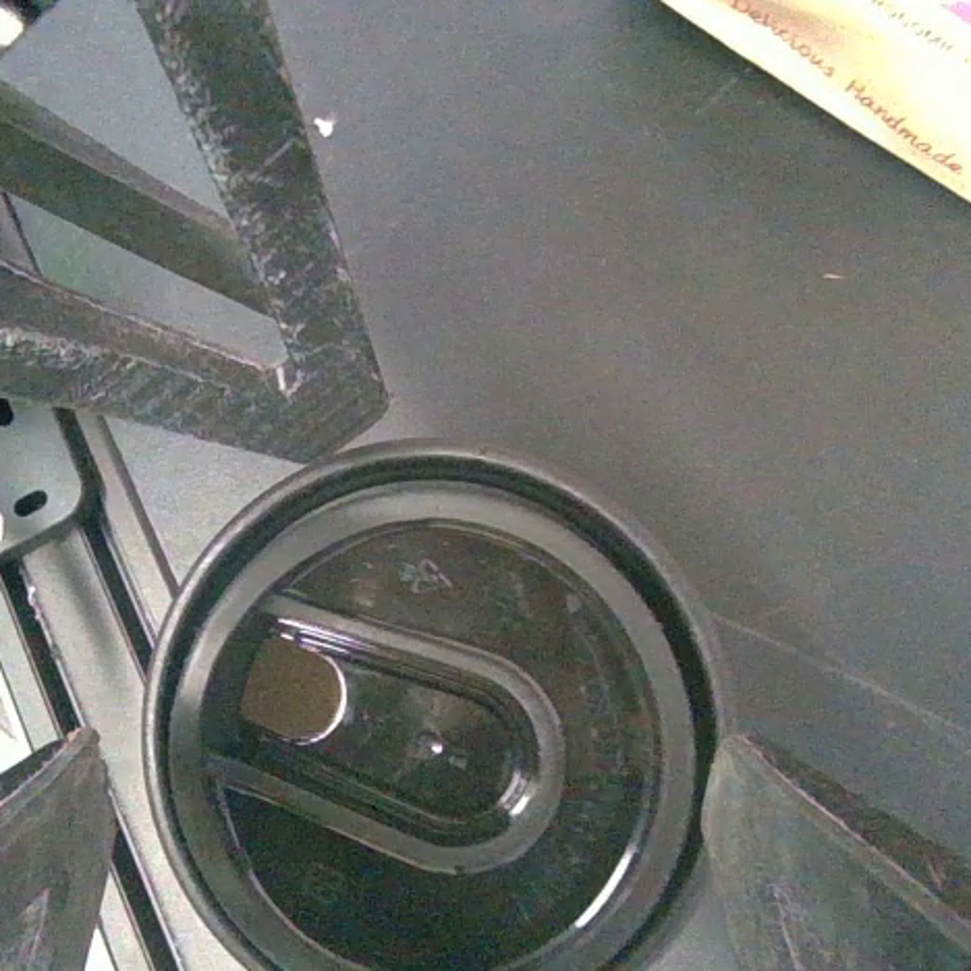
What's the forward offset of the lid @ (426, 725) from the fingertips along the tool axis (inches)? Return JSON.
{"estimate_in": 0.7}
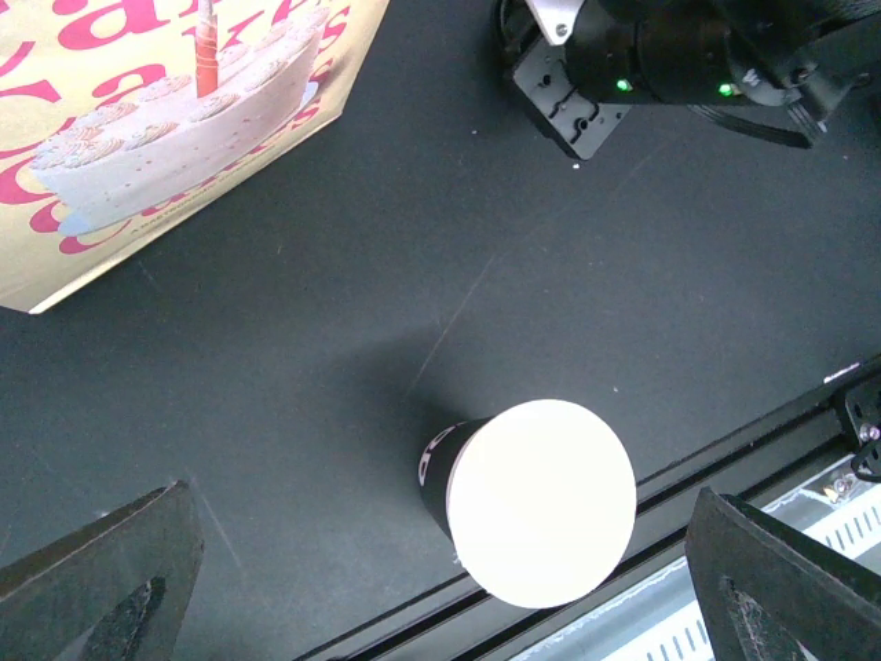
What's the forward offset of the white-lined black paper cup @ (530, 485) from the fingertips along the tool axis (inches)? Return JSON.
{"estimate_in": 4.3}
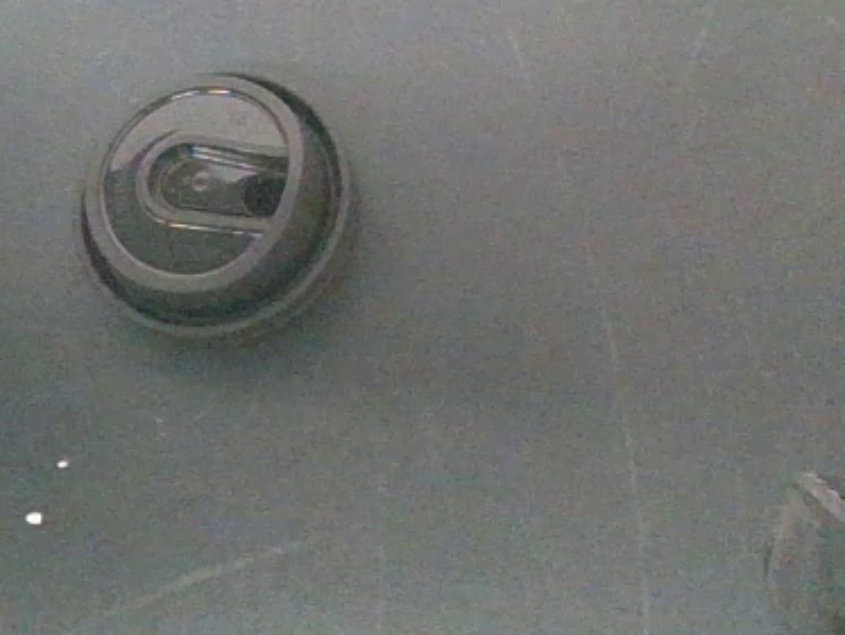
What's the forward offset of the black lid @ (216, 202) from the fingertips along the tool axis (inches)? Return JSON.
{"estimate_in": 6.6}
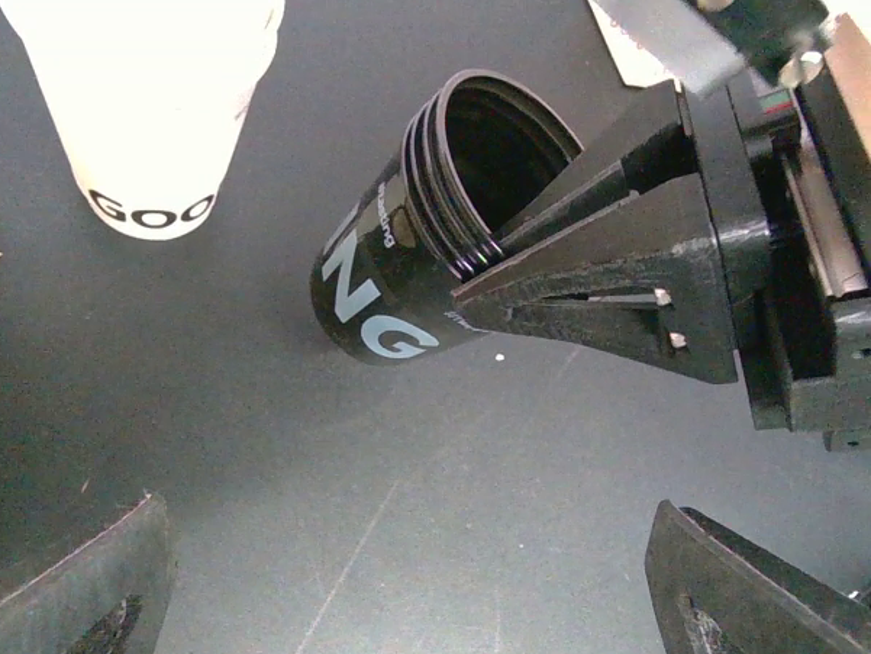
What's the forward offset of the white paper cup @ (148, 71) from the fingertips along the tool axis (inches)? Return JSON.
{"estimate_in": 4.7}
